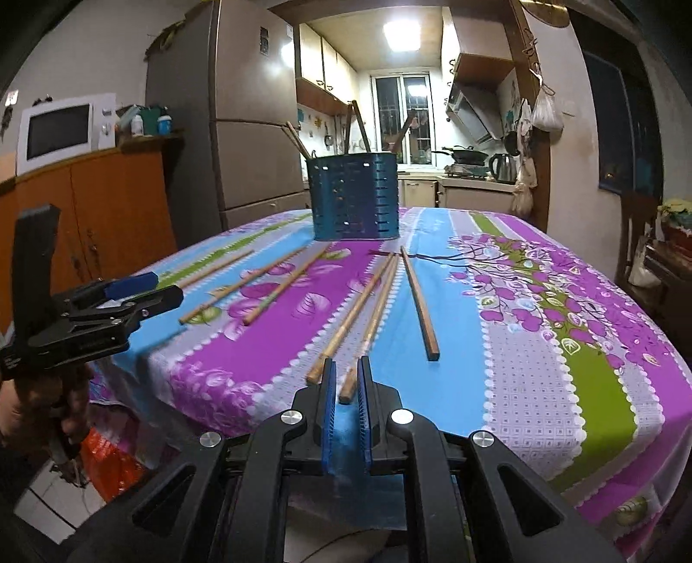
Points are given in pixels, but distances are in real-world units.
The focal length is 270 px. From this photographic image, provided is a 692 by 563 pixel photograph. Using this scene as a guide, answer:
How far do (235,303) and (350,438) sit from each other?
18.7 cm

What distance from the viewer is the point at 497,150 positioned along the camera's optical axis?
1796 mm

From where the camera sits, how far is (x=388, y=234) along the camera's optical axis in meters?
0.42

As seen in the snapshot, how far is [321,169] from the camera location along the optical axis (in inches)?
15.51

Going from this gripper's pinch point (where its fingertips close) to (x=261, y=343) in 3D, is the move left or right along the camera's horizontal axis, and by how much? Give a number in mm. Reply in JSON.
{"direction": "left", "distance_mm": 61}

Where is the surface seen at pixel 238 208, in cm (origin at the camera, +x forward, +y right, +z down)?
(92.9, -40.6, -33.3)

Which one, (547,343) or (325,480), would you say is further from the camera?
(547,343)

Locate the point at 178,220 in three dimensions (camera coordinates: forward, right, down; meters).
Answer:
(1.001, -0.746, -0.339)

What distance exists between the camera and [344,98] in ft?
7.55

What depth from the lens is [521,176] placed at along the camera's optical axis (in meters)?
1.11

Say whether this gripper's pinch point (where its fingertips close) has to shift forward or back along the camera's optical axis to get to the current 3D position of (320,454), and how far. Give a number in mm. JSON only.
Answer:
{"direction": "back", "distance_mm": 61}

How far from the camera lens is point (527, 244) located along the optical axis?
0.36 metres

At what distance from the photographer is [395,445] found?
0.07 meters

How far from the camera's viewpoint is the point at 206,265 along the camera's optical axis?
0.39 metres

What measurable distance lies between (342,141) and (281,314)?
360.1 centimetres

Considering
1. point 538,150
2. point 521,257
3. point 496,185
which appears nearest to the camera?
point 521,257

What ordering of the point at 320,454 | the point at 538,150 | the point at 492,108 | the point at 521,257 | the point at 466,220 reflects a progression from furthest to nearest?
the point at 492,108, the point at 538,150, the point at 466,220, the point at 521,257, the point at 320,454

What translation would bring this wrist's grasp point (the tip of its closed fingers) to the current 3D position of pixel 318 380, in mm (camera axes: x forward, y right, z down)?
(14, -15, 11)

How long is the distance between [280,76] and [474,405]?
1.44 metres

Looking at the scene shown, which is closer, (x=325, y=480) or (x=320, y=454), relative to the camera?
(x=320, y=454)

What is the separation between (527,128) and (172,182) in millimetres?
1766

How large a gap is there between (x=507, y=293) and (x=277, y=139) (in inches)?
46.97

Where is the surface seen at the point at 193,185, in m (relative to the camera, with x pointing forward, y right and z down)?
(0.886, -0.607, -0.445)

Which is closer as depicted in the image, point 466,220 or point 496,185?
point 466,220

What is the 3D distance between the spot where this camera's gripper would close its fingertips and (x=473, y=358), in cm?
8.1

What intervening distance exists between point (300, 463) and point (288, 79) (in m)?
1.50

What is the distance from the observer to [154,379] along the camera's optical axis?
159mm
